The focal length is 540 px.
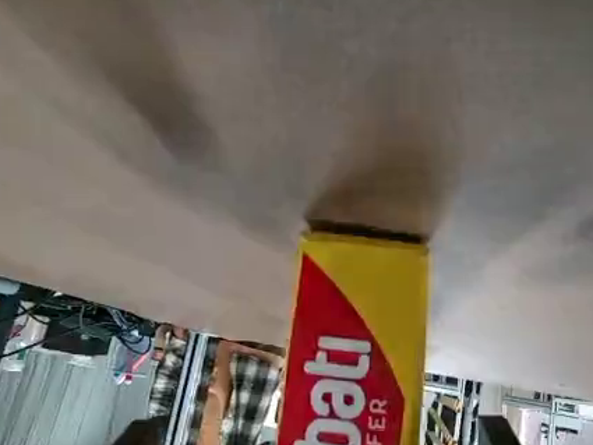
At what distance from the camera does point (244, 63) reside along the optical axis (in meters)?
0.078

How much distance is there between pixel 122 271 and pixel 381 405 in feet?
1.019

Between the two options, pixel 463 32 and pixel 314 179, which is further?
pixel 314 179

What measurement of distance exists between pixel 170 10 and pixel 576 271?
0.131 meters

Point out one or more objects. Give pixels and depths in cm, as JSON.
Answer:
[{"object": "plaid shirt", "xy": [249, 408], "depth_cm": 201.1}]

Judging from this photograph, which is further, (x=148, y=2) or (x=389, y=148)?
(x=389, y=148)

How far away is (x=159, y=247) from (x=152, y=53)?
0.623 feet

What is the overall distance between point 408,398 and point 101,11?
0.340 feet

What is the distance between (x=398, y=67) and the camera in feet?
0.229

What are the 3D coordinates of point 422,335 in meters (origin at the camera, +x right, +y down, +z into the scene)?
(0.032, 0.029, 0.136)

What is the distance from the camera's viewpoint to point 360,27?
0.064 meters

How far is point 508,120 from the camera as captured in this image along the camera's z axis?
0.249 ft

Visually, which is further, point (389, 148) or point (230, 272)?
point (230, 272)

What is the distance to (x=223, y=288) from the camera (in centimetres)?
37.2

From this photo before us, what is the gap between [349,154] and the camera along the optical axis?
0.333 ft

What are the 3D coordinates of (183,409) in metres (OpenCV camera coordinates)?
(-0.312, 0.523, 1.539)

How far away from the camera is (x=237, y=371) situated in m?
2.013

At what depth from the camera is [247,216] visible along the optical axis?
16.8 cm
